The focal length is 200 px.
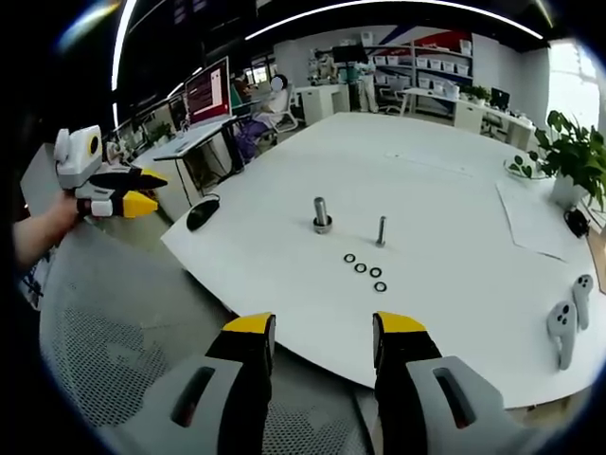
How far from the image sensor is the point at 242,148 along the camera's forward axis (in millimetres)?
1936

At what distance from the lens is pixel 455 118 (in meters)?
1.906

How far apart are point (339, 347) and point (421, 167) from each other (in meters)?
0.510

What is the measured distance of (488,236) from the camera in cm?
29.1

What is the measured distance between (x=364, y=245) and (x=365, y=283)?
0.245 ft

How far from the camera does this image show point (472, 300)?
219 millimetres

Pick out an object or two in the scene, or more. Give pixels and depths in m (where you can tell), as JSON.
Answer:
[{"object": "stud", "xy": [322, 216], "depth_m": 0.351}, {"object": "potted plant", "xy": [573, 156]}, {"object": "washers", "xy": [361, 267], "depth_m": 0.303}, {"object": "bolt", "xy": [382, 230], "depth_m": 0.304}]

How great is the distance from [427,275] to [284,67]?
20.570 ft

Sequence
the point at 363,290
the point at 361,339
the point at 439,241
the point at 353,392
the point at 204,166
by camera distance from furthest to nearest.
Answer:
the point at 204,166
the point at 439,241
the point at 363,290
the point at 361,339
the point at 353,392

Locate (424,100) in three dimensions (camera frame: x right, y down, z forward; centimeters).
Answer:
(262.1, -305.9, 358.7)

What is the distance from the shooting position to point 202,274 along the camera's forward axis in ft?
1.107

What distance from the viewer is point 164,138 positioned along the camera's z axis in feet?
6.802

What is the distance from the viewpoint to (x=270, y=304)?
0.278 meters

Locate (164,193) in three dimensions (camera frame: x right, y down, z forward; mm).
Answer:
(-1547, -336, 1592)

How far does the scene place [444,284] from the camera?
25.1 centimetres

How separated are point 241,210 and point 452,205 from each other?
49.5 cm

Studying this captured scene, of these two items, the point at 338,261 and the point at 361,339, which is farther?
the point at 338,261

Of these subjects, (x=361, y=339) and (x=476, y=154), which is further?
(x=476, y=154)
